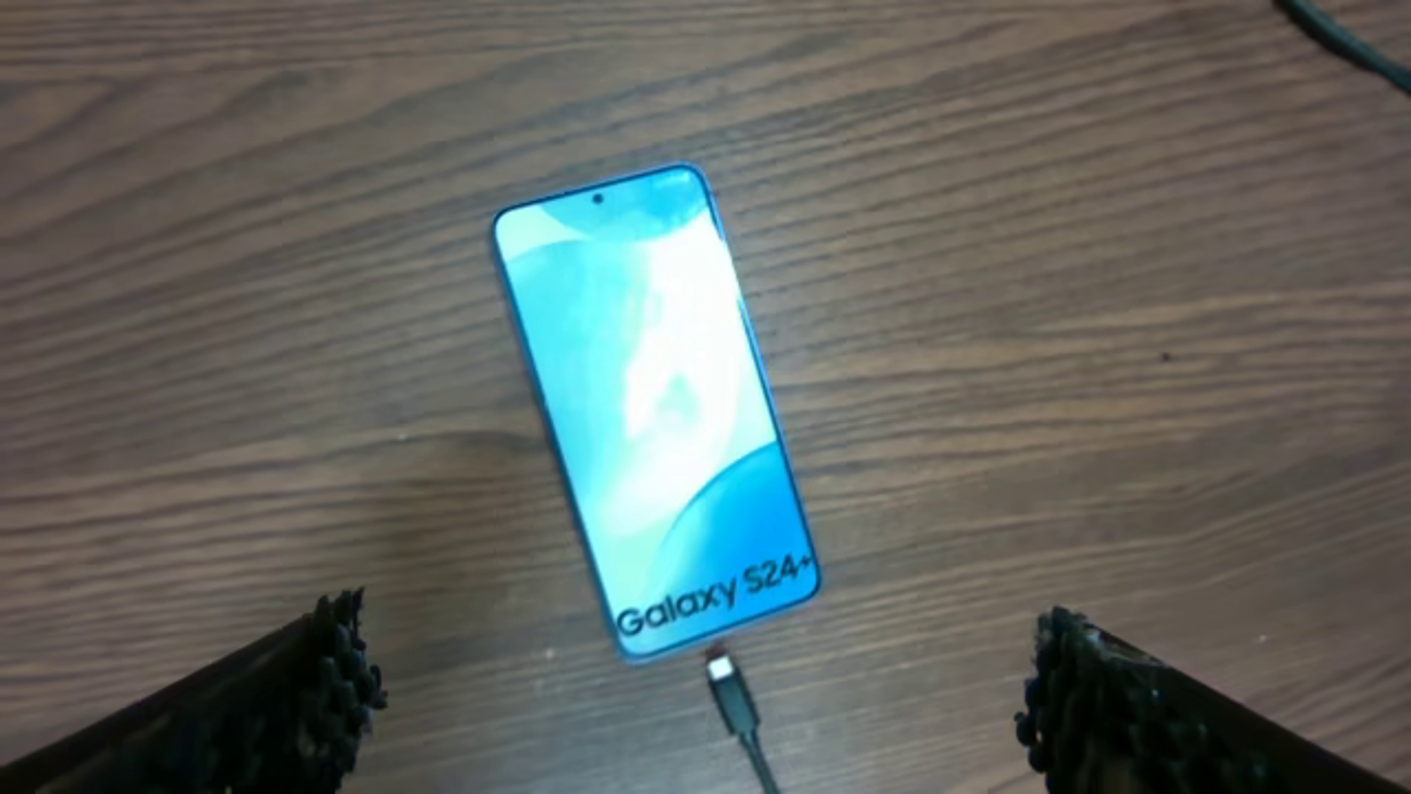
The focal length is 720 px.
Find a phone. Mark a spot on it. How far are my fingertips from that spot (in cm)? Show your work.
Where the fingertips would meet: at (700, 651), depth ≈ 9.5 cm
Phone: at (644, 362), depth ≈ 24.3 cm
Ahead = object depth − fingertip depth = 24.3 − 9.5 = 14.8 cm
Right of the fingertips ≈ -2.0 cm
Down from the fingertips ≈ -4.5 cm
Straight-line distance = √(ahead² + right² + down²) = √(14.8² + (-2.0)² + (-4.5)²) = 15.6 cm
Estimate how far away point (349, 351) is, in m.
0.23
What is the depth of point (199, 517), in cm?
22.6
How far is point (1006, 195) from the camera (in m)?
0.28
